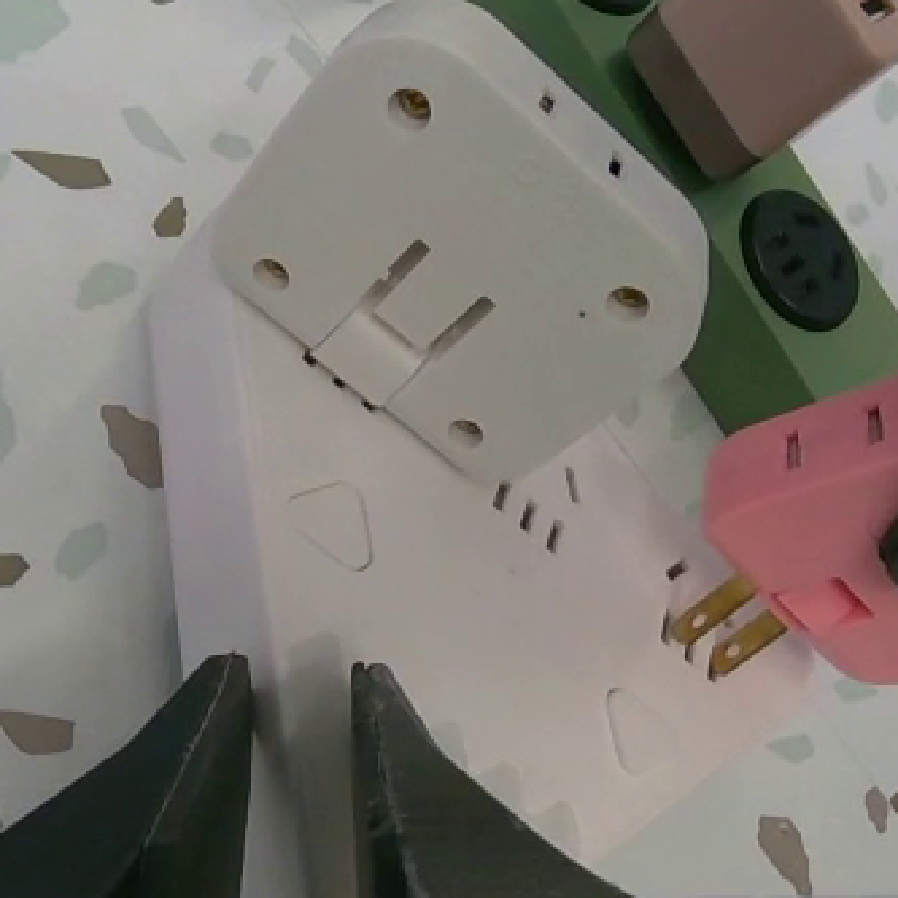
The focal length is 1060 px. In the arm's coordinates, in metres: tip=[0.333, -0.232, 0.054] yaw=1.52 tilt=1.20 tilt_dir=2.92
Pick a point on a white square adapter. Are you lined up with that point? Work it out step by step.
White square adapter: pixel (449, 257)
Where the gripper would land if lowered vertically: (299, 680)
Error right in the picture ≈ 0.012 m
Error up in the picture ≈ 0.057 m
Picture right, in the arm's axes = (cos(yaw), sin(yaw)) = (cos(1.52), sin(1.52)) = (0.051, 0.999)
Picture up, in the arm's axes = (-sin(yaw), cos(yaw)) = (-0.999, 0.051)
Move = error right · picture right + error up · picture up = 0.012 · (0.051, 0.999) + 0.057 · (-0.999, 0.051) = (-0.056, 0.015) m
New position = tip + move = (0.333, -0.232) + (-0.056, 0.015) = (0.277, -0.217) m
Distance to move = √((-0.056)² + 0.015²) = 0.058 m
Lined up (within 0.02 m)? 0.058 ≥ 0.02, so no
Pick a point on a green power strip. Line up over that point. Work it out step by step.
Green power strip: pixel (745, 257)
Where the gripper would land if lowered vertically: (299, 680)
Error right in the picture ≈ 0.118 m
Error up in the picture ≈ 0.109 m
Picture right, in the arm's axes = (cos(yaw), sin(yaw)) = (cos(1.52), sin(1.52)) = (0.051, 0.999)
Picture up, in the arm's axes = (-sin(yaw), cos(yaw)) = (-0.999, 0.051)
Move = error right · picture right + error up · picture up = 0.118 · (0.051, 0.999) + 0.109 · (-0.999, 0.051) = (-0.103, 0.123) m
New position = tip + move = (0.333, -0.232) + (-0.103, 0.123) = (0.230, -0.109) m
Distance to move = √((-0.103)² + 0.123²) = 0.160 m
Lined up before the move (within 0.02 m)? 0.160 ≥ 0.02, so no
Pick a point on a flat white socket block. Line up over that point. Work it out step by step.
Flat white socket block: pixel (395, 554)
Where the gripper would land if lowered vertically: (299, 680)
Error right in the picture ≈ 0.018 m
Error up in the picture ≈ 0.022 m
Picture right, in the arm's axes = (cos(yaw), sin(yaw)) = (cos(1.52), sin(1.52)) = (0.051, 0.999)
Picture up, in the arm's axes = (-sin(yaw), cos(yaw)) = (-0.999, 0.051)
Move = error right · picture right + error up · picture up = 0.018 · (0.051, 0.999) + 0.022 · (-0.999, 0.051) = (-0.021, 0.019) m
New position = tip + move = (0.333, -0.232) + (-0.021, 0.019) = (0.312, -0.213) m
Distance to move = √((-0.021)² + 0.019²) = 0.028 m
Lined up before the move (within 0.02 m)? 0.028 ≥ 0.02, so no
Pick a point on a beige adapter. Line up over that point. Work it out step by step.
Beige adapter: pixel (786, 28)
Where the gripper would land if lowered vertically: (299, 680)
Error right in the picture ≈ 0.094 m
Error up in the picture ≈ 0.134 m
Picture right, in the arm's axes = (cos(yaw), sin(yaw)) = (cos(1.52), sin(1.52)) = (0.051, 0.999)
Picture up, in the arm's axes = (-sin(yaw), cos(yaw)) = (-0.999, 0.051)
Move = error right · picture right + error up · picture up = 0.094 · (0.051, 0.999) + 0.134 · (-0.999, 0.051) = (-0.129, 0.101) m
New position = tip + move = (0.333, -0.232) + (-0.129, 0.101) = (0.204, -0.131) m
Distance to move = √((-0.129)² + 0.101²) = 0.164 m
Lined up before the move (within 0.02 m)? 0.164 ≥ 0.02, so no
